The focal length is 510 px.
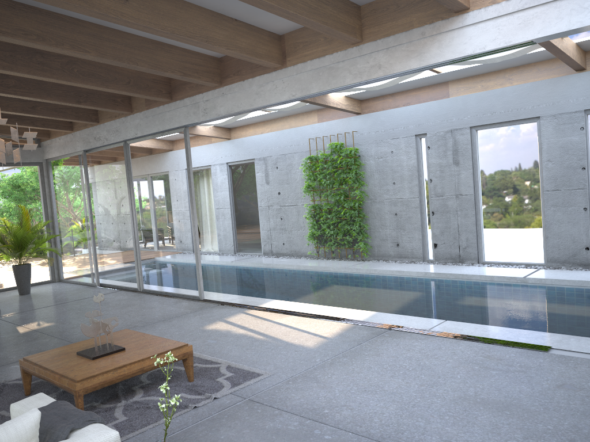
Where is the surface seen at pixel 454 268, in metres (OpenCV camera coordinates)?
(2.82, 0.84, 9.02)

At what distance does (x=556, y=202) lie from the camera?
8.28 m

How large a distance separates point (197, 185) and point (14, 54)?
28.3 feet

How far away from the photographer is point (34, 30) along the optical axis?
206 inches

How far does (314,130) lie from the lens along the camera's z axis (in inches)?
454

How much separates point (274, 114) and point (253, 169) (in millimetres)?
1765

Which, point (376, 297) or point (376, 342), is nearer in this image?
point (376, 342)

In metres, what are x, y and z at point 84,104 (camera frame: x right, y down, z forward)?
(-3.30, -1.83, 8.01)

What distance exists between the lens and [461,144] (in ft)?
30.4

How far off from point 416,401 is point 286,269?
727 cm

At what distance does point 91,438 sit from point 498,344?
12.4ft

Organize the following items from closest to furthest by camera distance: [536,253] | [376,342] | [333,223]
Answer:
[376,342]
[536,253]
[333,223]

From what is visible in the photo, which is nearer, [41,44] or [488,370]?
[488,370]

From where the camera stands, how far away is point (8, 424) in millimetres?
2350

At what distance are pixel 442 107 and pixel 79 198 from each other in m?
7.38

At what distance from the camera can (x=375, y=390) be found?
4.02m

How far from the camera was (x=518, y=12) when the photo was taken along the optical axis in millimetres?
4394

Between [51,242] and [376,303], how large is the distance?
7811 mm

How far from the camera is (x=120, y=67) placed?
7.20 m

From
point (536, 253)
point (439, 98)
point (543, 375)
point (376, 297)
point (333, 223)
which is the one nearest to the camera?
point (543, 375)

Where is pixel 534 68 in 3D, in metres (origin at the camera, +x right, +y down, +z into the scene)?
(3.94, -2.52, 8.41)

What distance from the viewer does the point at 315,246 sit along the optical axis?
459 inches

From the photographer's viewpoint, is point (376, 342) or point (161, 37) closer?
point (376, 342)
